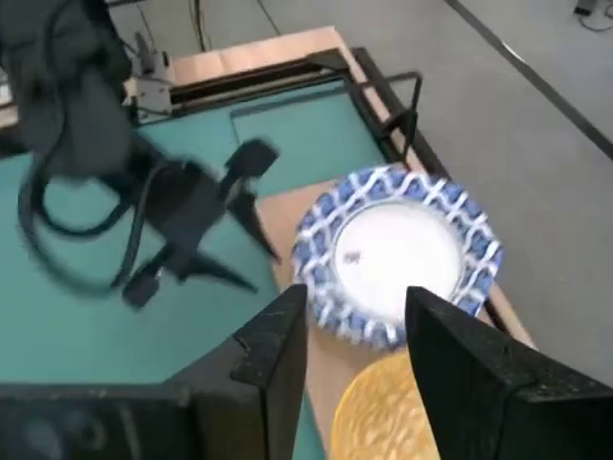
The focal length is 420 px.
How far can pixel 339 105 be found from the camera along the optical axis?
680 mm

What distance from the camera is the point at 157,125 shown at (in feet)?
2.213

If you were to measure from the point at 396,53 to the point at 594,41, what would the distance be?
1095 mm

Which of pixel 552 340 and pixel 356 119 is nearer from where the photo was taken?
pixel 356 119

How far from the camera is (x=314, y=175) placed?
1.967 ft

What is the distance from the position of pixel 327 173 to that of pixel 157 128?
0.290 metres

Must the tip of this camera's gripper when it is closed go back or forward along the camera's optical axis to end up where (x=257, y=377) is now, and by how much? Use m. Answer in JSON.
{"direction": "back", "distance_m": 0.047}

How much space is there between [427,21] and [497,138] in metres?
0.999

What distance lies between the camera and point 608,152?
1748mm

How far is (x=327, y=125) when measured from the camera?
0.655 metres

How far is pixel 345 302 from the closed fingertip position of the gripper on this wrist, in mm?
276

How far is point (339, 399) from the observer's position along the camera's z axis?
1.263 ft

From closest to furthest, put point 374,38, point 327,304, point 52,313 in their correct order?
point 327,304 → point 52,313 → point 374,38

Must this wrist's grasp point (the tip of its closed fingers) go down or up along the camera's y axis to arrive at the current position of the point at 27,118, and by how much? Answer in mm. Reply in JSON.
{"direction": "up", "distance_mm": 89}

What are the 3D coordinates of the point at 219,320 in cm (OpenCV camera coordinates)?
(-10.2, 10.6, 48.9)

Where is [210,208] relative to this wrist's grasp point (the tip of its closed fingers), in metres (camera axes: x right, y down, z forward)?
(-0.089, -0.035, 0.216)

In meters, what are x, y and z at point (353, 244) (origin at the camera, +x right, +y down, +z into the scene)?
(0.048, 0.015, 0.424)

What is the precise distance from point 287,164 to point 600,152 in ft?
5.758

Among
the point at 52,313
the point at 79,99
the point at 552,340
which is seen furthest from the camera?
the point at 552,340

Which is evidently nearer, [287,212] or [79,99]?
[79,99]

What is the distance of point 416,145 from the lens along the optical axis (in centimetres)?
63.0

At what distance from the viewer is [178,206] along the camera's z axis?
310mm

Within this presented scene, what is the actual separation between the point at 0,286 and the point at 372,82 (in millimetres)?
618

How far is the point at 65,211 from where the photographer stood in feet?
1.945

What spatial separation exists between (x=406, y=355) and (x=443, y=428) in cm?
22.4

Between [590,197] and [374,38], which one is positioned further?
[374,38]

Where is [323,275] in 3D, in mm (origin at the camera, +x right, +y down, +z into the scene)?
(17, 43, 397)
